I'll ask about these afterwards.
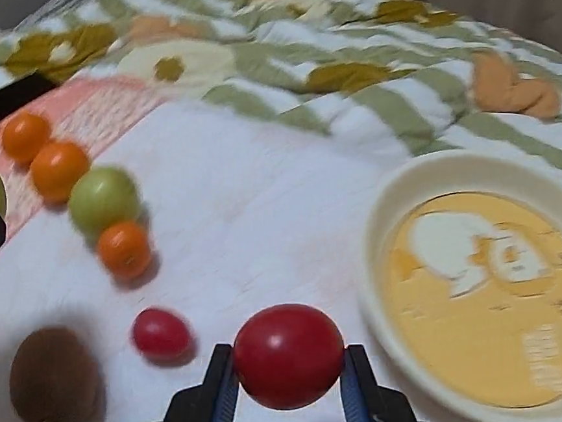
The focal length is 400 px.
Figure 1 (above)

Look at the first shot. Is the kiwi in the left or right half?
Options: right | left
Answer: left
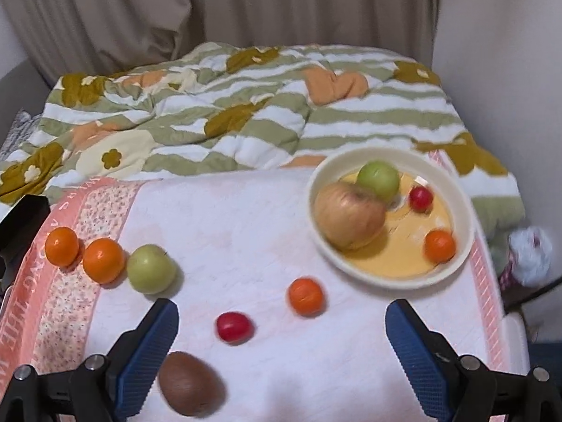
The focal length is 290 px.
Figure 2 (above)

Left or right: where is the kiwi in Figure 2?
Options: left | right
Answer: left
